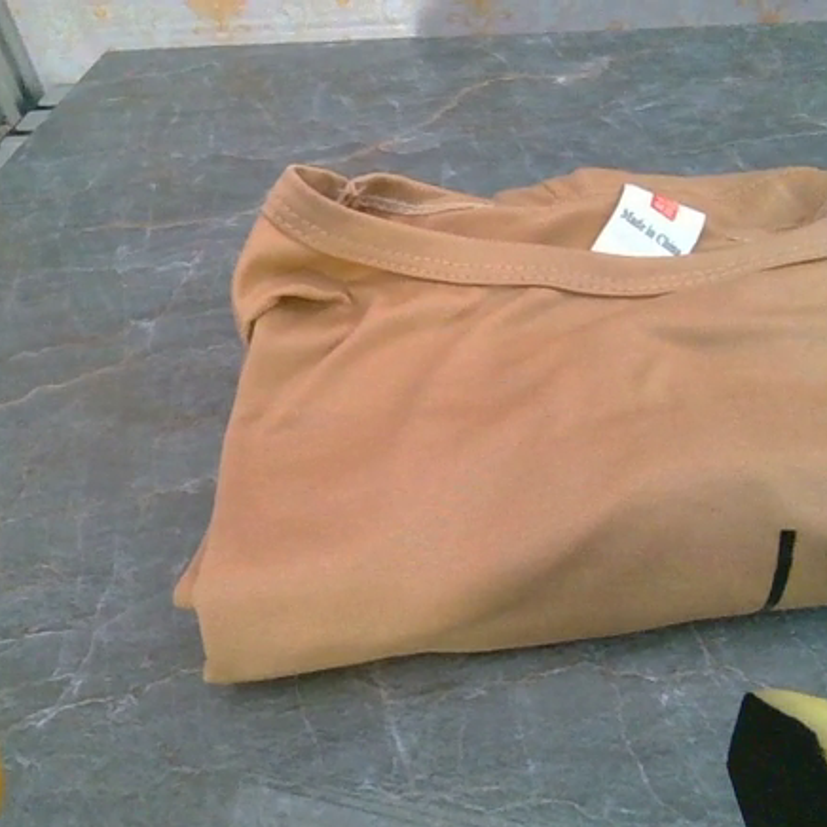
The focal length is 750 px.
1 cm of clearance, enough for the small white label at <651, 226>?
no

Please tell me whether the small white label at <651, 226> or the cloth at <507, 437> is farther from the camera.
the small white label

